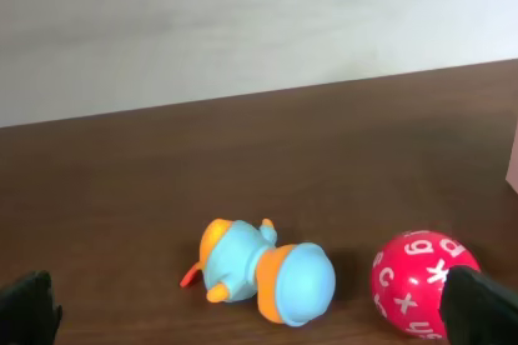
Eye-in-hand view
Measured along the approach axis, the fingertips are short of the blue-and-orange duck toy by 121mm.
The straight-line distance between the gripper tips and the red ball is 174mm.
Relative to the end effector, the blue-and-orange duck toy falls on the right.
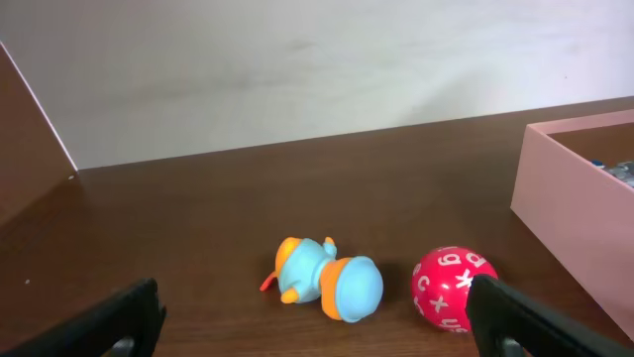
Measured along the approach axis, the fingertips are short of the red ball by 109mm.
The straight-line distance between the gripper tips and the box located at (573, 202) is 267mm.
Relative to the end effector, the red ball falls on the right.
